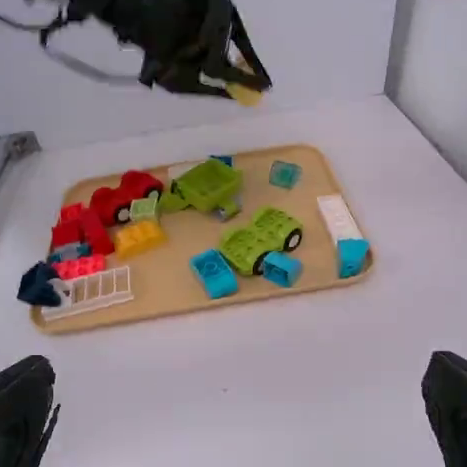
1. Compute the distance between the fingertips and the yellow-orange brick. I need it in inches. Return JSON.
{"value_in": 15.5}
2. Determine whether the block at pixel (213, 272) is within 20 inches of the end-effector fingertips. Return JSON.
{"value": true}
